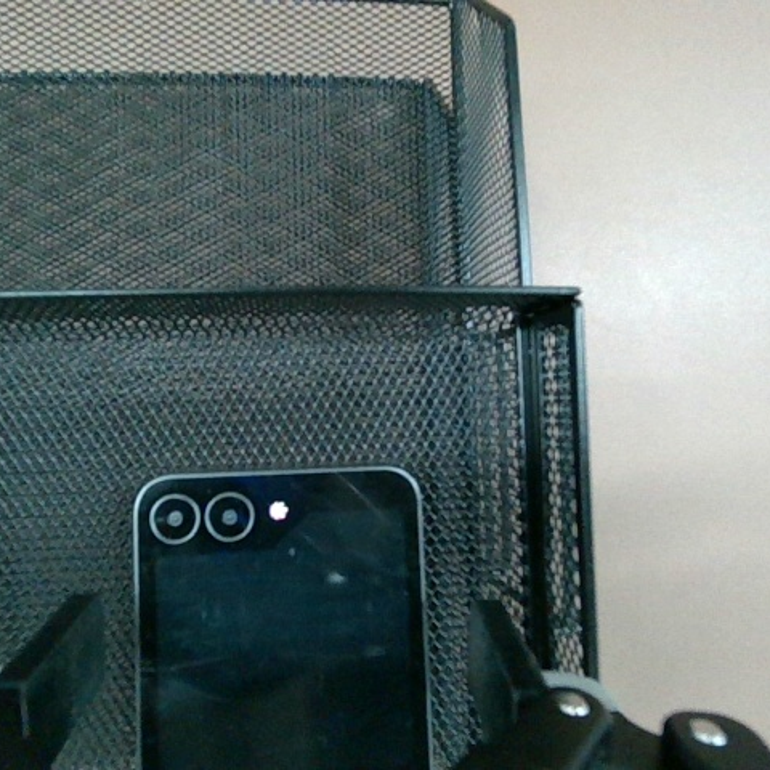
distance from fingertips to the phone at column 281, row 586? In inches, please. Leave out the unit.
0.5
